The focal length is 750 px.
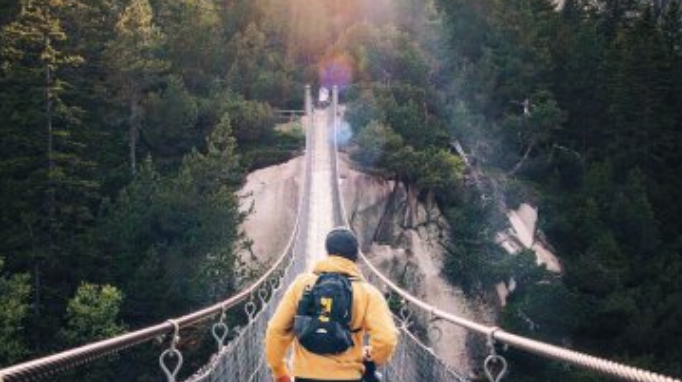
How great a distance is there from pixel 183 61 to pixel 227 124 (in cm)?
790

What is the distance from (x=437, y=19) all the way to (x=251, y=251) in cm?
1502

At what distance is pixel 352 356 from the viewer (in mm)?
3206

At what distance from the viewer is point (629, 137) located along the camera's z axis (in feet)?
89.8

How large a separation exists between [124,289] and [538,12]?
75.9 feet

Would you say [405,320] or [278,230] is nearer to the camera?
[405,320]

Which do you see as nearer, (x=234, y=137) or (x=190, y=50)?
(x=234, y=137)

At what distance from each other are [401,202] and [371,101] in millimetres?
4026

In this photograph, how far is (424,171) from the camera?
897 inches

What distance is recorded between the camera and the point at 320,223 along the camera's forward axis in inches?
745

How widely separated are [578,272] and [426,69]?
10543 millimetres

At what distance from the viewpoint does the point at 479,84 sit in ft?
90.3

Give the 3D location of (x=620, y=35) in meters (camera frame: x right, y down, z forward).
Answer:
(11.54, -6.41, 31.25)

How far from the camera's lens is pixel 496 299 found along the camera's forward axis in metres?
20.9

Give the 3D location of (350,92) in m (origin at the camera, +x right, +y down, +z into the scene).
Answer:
(0.35, -3.66, 28.03)

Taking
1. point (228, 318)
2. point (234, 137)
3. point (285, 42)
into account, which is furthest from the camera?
point (285, 42)

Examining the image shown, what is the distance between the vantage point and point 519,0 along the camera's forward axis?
108 feet

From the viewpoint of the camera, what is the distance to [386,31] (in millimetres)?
28768

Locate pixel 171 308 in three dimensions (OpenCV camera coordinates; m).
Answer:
(-4.66, 3.25, 20.41)

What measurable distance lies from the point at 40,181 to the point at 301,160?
808 centimetres

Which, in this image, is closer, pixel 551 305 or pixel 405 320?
pixel 405 320

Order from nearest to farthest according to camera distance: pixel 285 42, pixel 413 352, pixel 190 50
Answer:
1. pixel 413 352
2. pixel 190 50
3. pixel 285 42

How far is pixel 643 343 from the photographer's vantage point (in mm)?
19777
